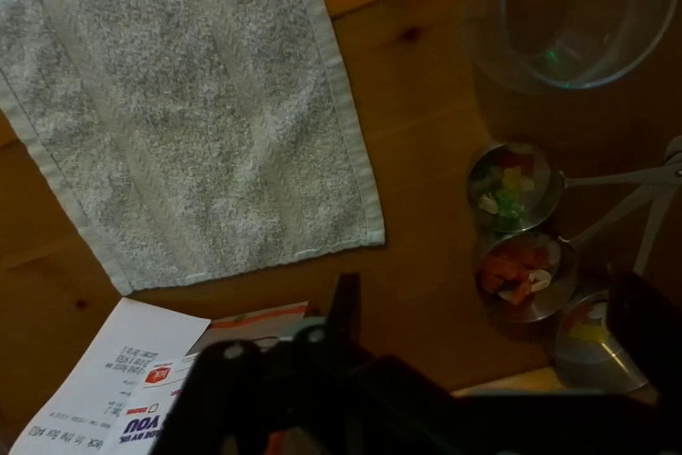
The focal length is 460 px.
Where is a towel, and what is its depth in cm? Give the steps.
Pixel: (201, 145)
Edges: (30, 155), (350, 87)
Size in the image = sqrt((350 - 30)^2 + (155 - 87)^2) = 327 px
True size ≈ 23.3 cm
Distance from the camera = focal length * true size / size in the image = 460 * 23.3 / 327 = 32.8 cm
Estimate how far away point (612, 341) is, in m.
0.343
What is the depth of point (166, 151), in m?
0.326
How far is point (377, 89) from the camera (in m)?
0.309
